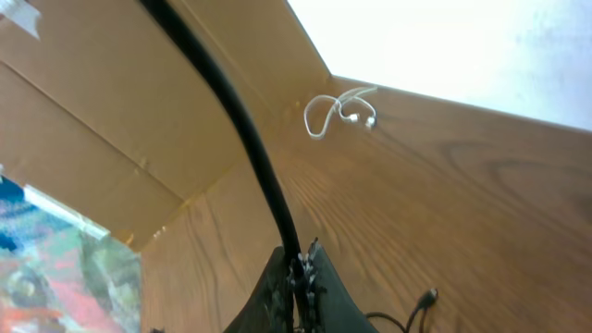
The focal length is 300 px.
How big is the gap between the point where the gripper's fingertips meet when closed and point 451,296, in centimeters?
35.2

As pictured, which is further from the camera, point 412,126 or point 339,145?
point 339,145

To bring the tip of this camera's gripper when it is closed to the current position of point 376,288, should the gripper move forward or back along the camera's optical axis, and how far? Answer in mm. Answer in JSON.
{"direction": "forward", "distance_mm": 326}

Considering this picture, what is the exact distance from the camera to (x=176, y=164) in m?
0.868

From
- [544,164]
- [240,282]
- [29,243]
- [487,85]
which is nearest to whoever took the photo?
[544,164]

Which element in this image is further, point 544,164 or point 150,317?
point 150,317

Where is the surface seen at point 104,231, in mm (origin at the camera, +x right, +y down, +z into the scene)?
(-545, 192, 856)

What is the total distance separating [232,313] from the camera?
0.540 metres

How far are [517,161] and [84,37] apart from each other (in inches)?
35.01

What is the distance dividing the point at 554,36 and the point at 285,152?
1.877ft

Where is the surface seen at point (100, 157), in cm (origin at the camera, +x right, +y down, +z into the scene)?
(-50.7, -1.9, 78.2)

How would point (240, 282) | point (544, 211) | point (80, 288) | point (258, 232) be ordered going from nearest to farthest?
point (544, 211), point (240, 282), point (258, 232), point (80, 288)

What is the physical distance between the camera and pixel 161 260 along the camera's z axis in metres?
0.800

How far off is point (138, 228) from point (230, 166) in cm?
33.1

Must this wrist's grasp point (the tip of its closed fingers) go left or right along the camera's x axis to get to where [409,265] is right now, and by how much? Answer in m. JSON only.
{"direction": "right", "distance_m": 0.162}

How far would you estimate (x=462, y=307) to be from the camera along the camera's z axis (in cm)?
34.7

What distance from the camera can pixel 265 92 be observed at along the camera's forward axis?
35.38 inches

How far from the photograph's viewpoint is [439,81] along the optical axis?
569 millimetres

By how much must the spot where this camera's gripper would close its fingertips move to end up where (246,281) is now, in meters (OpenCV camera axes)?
(-0.089, 0.188, 0.477)

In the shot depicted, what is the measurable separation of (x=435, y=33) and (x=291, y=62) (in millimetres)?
481

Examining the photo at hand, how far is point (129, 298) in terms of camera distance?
971mm

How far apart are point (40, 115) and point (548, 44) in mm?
969

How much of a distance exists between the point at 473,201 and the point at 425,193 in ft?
0.230

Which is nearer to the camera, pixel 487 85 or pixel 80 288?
pixel 487 85

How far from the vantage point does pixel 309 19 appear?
81.3cm

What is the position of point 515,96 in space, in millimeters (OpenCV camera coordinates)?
(339, -104, 452)

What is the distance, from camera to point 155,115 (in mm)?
800
